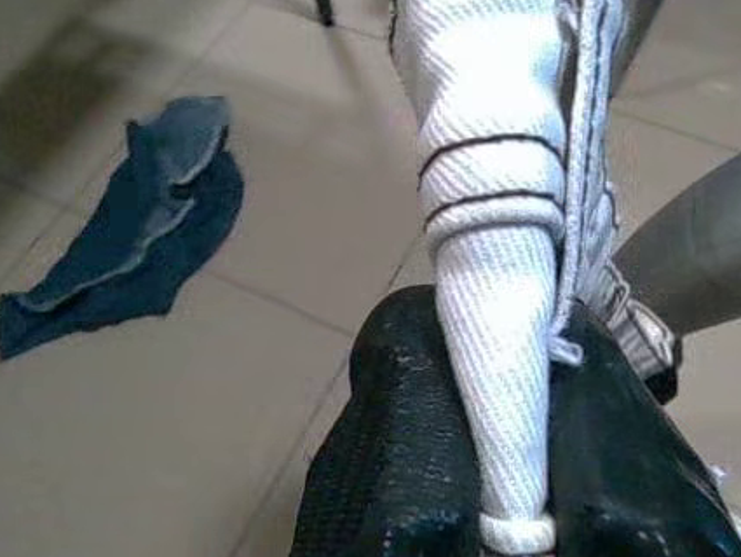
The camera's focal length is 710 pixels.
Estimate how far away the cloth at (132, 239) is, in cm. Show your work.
Actual size: about 42.6 cm
Endpoints: (60, 336), (229, 111)
Apparent size = sqrt((229 - 60)^2 + (336 - 111)^2) = 281 px
Distance = focal length * actual size / apparent size = 710 * 42.6 / 281 = 107.6 cm
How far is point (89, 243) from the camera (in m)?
1.036
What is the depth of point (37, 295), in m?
0.993
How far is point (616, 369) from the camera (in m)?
0.070
